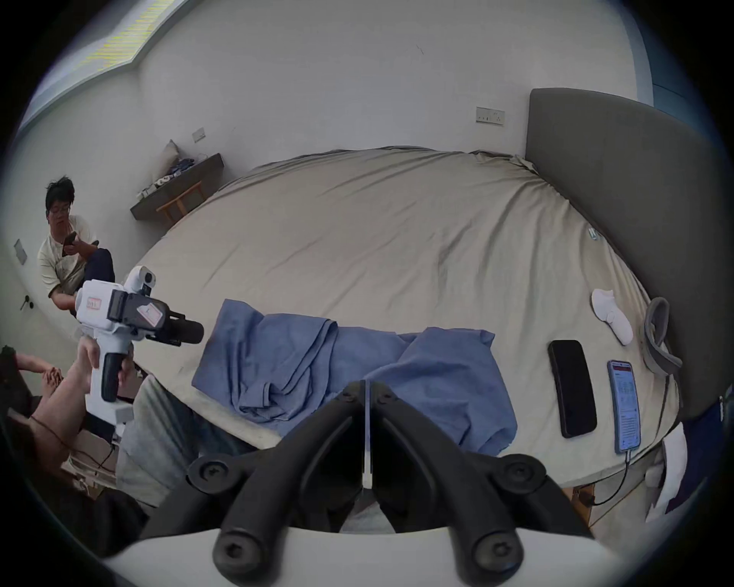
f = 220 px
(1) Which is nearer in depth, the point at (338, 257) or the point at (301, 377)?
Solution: Looks like the point at (301, 377).
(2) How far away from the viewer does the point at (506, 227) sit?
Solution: I'd say 462 mm.
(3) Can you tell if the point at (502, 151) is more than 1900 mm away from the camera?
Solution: Nope.
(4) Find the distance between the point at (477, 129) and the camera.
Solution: 944 mm from the camera.
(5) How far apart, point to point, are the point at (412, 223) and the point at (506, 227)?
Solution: Around 245 mm.
